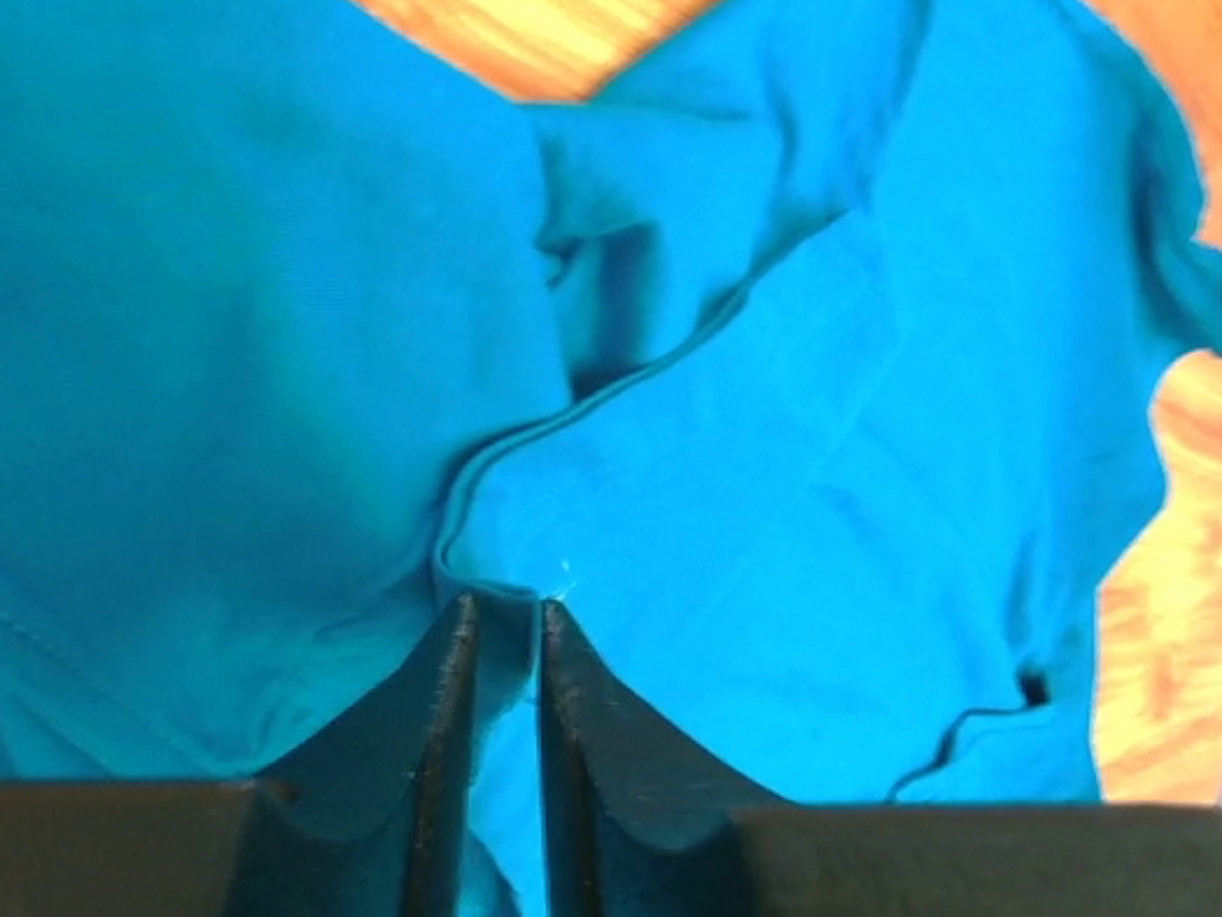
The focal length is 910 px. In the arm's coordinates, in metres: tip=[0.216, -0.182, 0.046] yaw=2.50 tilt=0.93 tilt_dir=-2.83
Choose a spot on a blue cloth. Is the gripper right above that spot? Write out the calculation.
Blue cloth: at (197, 337)
Where the gripper would land: (503, 633)
Gap right in the picture ≈ -0.044 m
Gap up in the picture ≈ 0.047 m
Picture right, in the arm's axes = (cos(yaw), sin(yaw)) = (cos(2.50), sin(2.50)) = (-0.801, 0.598)
Picture up, in the arm's axes = (-sin(yaw), cos(yaw)) = (-0.598, -0.801)
Move = gap right · picture right + gap up · picture up = -0.044 · (-0.801, 0.598) + 0.047 · (-0.598, -0.801) = (0.007, -0.064) m
Target = tip + move = (0.216, -0.182) + (0.007, -0.064) = (0.223, -0.246) m
Length of the move = √(0.007² + (-0.064)²) = 0.064 m
Lined up (within 0.02 m)? 0.064 ≥ 0.02, so no
